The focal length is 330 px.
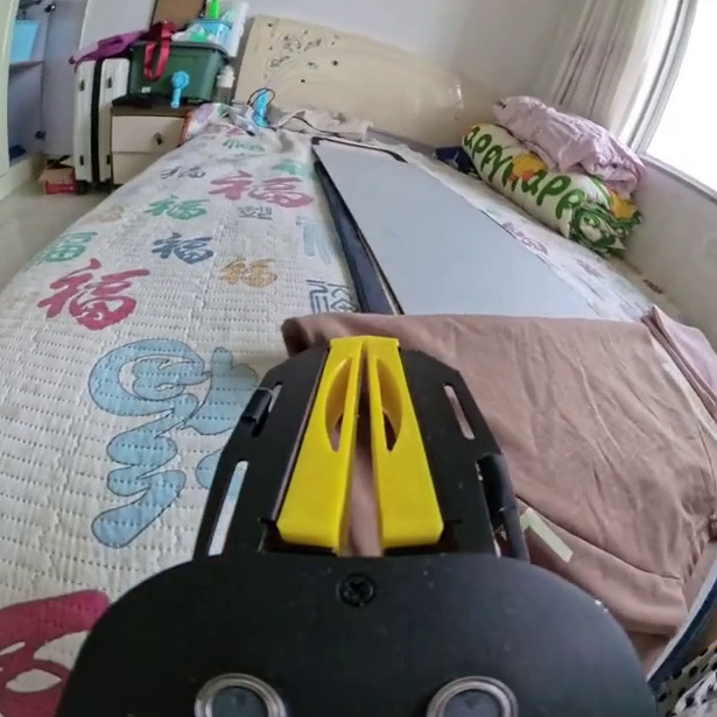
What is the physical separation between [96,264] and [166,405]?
27.8cm

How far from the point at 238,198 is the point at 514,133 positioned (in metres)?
1.91

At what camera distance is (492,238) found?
80.0 cm

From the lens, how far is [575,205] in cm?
126.9

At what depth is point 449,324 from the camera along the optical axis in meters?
0.38

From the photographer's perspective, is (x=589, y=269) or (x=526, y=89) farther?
(x=526, y=89)

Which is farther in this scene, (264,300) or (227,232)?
(227,232)

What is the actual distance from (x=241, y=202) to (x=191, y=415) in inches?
20.66

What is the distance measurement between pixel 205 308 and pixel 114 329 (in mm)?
109

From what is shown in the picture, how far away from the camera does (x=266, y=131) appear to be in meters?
1.34

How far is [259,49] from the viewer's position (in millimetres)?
1459

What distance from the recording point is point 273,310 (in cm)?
38.5

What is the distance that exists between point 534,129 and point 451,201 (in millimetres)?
1084

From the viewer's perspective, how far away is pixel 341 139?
154.7cm

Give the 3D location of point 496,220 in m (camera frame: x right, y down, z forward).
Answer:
(0.496, -0.488, 1.047)

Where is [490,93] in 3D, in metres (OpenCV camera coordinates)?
(1.046, -2.071, 1.928)

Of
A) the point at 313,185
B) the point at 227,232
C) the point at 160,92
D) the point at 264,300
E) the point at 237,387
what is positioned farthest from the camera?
the point at 160,92

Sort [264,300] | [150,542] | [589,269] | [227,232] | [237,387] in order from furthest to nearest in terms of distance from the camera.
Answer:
[589,269] > [227,232] > [264,300] > [237,387] > [150,542]

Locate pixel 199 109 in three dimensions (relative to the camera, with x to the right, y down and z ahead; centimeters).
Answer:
(-84.2, -128.3, 127.8)

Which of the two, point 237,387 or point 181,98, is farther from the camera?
point 181,98

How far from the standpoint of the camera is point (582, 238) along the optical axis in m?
1.41

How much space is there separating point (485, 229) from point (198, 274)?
77.7 cm

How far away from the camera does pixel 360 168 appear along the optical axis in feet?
3.40
